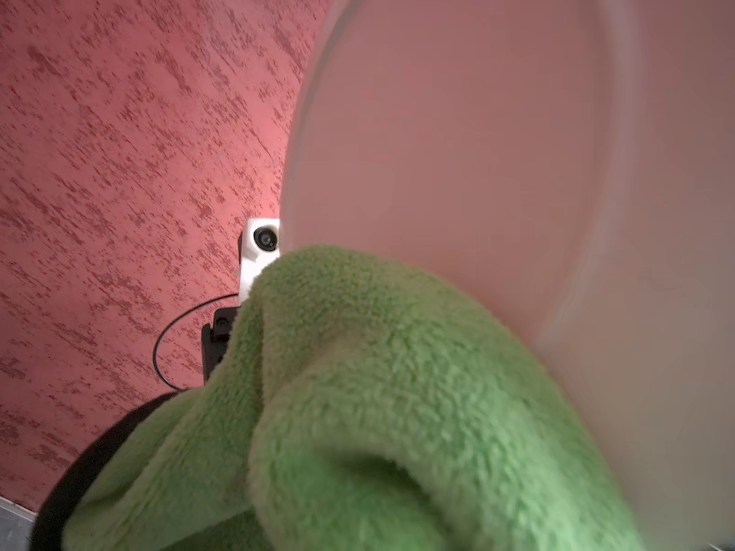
Q: Quick one: depth of the surface at (107, 156) (mm)? Number only.
A: 477
Q: Work out how far the surface at (99, 289) is from the camera's viewpoint. (in mm) Number only.
A: 494
Q: The surface at (36, 96) — depth (mm)? Number only.
A: 430
Q: Where along the depth axis is the surface at (42, 169), counting from the camera (mm)? Number only.
A: 443
Q: Based on this photo, what's the distance between the surface at (42, 169) and the surface at (187, 245) (mm)? Number only.
A: 216
Q: How far does the camera sit from the surface at (187, 245) (mm)? Number only.
A: 545
Q: How far is the surface at (107, 156) away from the surface at (36, 96) (mm)? Number only.
A: 106
Q: how far away is the surface at (115, 318) from the surface at (146, 45)
(in mm) Number only.
A: 423
